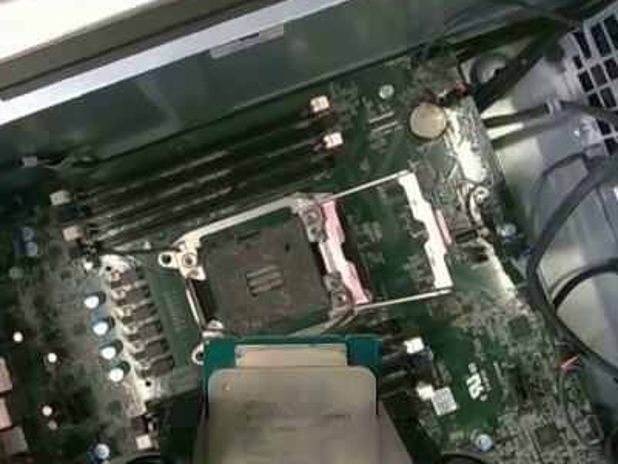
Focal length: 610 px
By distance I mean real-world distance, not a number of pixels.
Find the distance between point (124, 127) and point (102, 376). 13.7 centimetres
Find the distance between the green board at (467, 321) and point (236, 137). 16.1 centimetres
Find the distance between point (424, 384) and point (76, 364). 18.6 centimetres
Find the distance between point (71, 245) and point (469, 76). 24.9 centimetres
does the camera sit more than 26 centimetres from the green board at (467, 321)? yes
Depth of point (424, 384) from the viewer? 32.6 centimetres
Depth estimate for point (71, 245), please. 32.9 centimetres
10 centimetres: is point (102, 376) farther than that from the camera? yes
